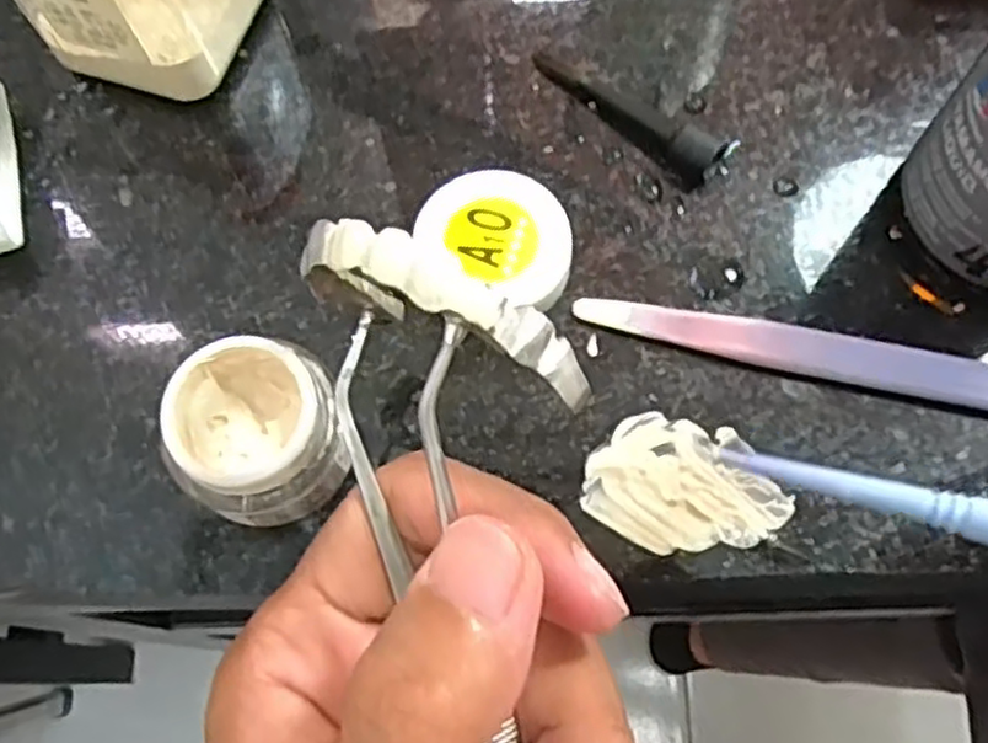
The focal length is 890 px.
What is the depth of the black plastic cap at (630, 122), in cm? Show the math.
Edges: (532, 60), (733, 150)
Physical span ≈ 4.8 cm
Span in pixels = √((733 - 532)² + (150 - 60)²) = 220 px
Distance = focal length · physical span / span in pixels = 890 · 4.8 / 220 = 19.4 cm
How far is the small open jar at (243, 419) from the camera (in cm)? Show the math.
Edges: (254, 335), (254, 527)
Physical span ≈ 3.6 cm
Span in pixels = 527 - 335 = 192 px
Distance = focal length · physical span / span in pixels = 890 · 3.6 / 192 = 16.7 cm
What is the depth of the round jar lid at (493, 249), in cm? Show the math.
Edges: (429, 196), (566, 285)
Physical span ≈ 3.4 cm
Span in pixels = √((566 - 429)² + (285 - 196)²) = 163 px
Distance = focal length · physical span / span in pixels = 890 · 3.4 / 163 = 18.6 cm
